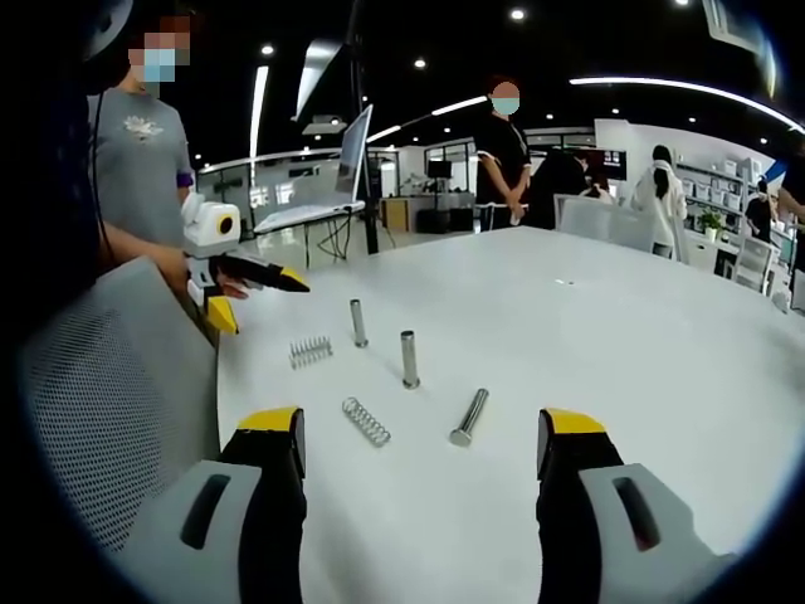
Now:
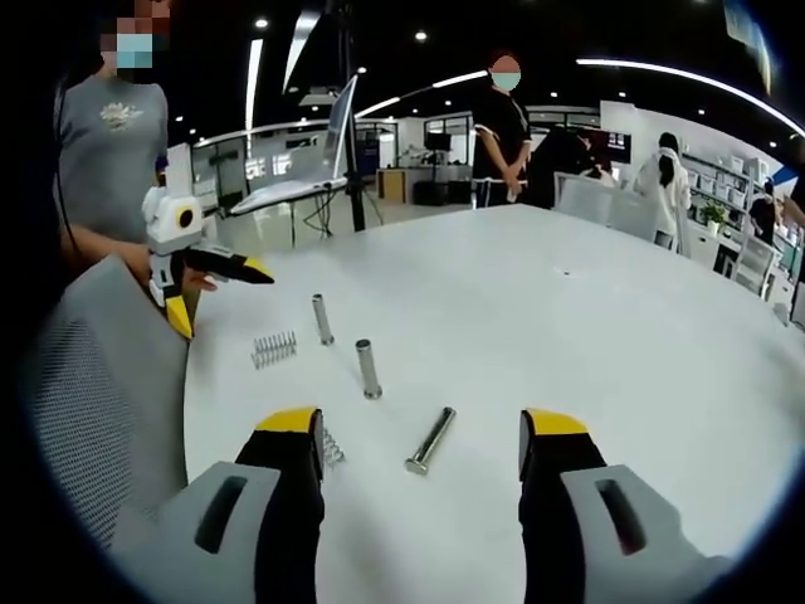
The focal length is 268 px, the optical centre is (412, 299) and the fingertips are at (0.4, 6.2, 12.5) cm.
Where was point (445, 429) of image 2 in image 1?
[481, 406]
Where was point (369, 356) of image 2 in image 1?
[411, 347]
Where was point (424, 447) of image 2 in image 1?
[466, 420]
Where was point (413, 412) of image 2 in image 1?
[450, 396]
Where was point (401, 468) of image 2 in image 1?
[445, 441]
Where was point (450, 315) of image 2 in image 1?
[472, 319]
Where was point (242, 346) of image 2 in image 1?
[275, 350]
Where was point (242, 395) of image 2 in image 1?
[279, 393]
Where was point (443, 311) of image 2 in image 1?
[465, 317]
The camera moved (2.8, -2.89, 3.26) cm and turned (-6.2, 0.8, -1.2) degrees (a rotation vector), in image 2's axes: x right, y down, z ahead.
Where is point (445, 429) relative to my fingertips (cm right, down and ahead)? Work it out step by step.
In image 1: (481, 406)
Lens distortion: small
Without the rotation = (481, 406) rotated by (6.2, -0.8, 1.2) degrees = (473, 375)
Parallax in y = 375 - 429 = -54 px
Pixels from centre = 375 - 299 = 76 px
Depth = (focal length · move down - pixels from centre · move ahead) / parallax = (268 · (-2.89) - 76 · 3.26) / (-54) = (-774.52 - 247.76) / (-54) = -1022.28 / (-54) = 18.9 cm
Right of the camera ≈ 2.5 cm
Down from the camera ≈ 10.1 cm
Offset = (right, down, depth) - fingertips = (2.5, 10.1, 18.9) - (0.4, 6.2, 12.5) = (2.1, 3.9, 6.4) cm
Between the fingers? no
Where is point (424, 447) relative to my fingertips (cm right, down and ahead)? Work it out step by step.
In image 1: (466, 420)
Lens distortion: too large to triangulate
Depth by eye ≈ 16.7 cm
Right of the camera ≈ 0.8 cm
Down from the camera ≈ 10.4 cm
Offset = (right, down, depth) - fingertips = (0.8, 10.4, 16.7) - (0.4, 6.2, 12.5) = (0.4, 4.2, 4.2) cm
Between the fingers? no
